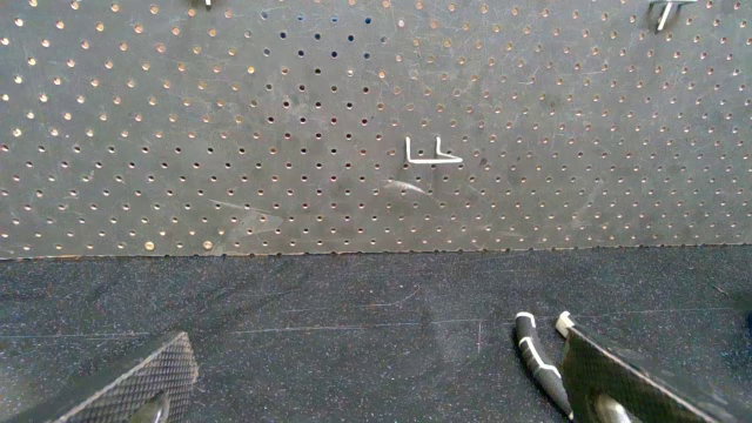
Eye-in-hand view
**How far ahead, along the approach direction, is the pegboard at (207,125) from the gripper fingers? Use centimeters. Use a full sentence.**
The pegboard at (207,125) lies ahead of the gripper tips, along the gripper axis, by 23.0 centimeters.

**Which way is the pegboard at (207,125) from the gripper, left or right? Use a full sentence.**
Aligning the TCP with the pegboard at (207,125) requires a shift to the left.

